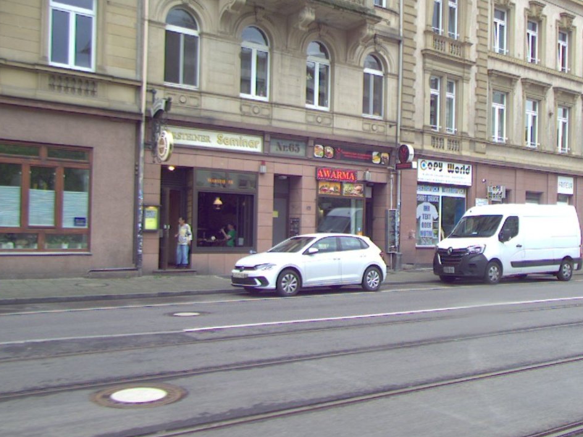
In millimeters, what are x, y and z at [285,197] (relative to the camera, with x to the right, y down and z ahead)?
(-185, -688, 20452)

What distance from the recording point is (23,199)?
1556cm

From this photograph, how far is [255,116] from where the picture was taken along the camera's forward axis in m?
19.0

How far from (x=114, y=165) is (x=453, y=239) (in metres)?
9.91

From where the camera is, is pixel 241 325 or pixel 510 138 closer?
pixel 241 325

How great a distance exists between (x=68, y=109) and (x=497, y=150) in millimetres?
17269

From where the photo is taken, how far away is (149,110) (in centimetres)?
1662

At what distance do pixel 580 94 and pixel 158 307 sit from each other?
25.2 meters

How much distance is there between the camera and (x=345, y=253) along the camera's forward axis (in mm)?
14976

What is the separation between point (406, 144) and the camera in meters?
20.9

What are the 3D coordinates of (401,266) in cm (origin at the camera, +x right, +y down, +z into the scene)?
(392, 163, 2129)

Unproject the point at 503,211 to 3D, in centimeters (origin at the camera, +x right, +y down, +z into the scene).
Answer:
(651, -21, 1828)

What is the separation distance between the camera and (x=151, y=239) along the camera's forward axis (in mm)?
17233

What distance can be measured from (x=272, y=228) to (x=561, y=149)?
1516cm

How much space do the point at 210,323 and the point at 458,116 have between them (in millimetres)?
17846

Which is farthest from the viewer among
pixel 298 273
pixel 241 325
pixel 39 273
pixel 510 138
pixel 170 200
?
pixel 510 138

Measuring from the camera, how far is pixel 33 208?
51.5 ft

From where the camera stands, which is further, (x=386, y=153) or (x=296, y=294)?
(x=386, y=153)

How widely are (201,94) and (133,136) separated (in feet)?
7.74

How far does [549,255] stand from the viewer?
19.2 m

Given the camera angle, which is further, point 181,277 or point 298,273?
point 181,277

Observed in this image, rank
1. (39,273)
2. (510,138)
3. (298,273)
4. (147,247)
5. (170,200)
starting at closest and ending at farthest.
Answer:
(298,273)
(39,273)
(147,247)
(170,200)
(510,138)

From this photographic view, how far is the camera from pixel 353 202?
21651 millimetres
